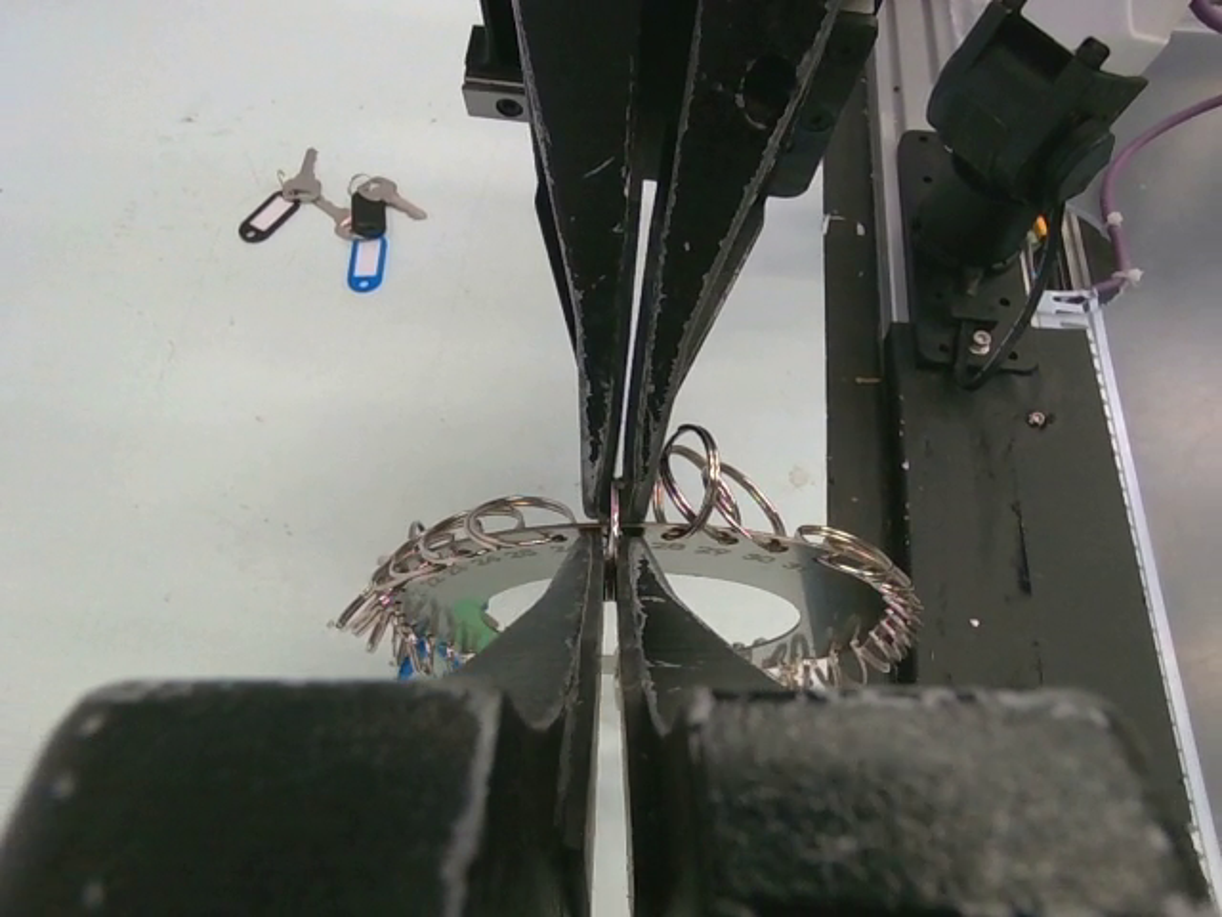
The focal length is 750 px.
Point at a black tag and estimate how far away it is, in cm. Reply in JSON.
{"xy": [270, 214], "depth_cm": 49.4}
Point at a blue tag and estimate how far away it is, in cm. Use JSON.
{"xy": [367, 260], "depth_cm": 47.6}
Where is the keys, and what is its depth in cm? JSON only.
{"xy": [340, 213], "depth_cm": 49.5}
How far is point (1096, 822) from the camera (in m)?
0.031
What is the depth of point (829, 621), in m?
0.193
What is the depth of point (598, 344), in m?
0.130
